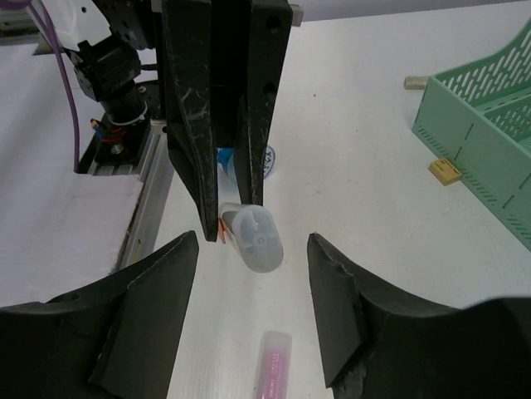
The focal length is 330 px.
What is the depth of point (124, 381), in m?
0.076
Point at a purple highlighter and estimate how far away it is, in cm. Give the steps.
Location: (277, 342)
Edge pixels: (261, 364), (288, 367)
Apparent size = √((288 − 261)² + (367 − 364)²) = 27 px
Actual size ≈ 2.5 cm
Depth = focal length × actual size ÷ apparent size = 330 × 2.5 ÷ 27 = 30.6 cm
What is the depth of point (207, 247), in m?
0.390
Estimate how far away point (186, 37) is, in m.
0.151
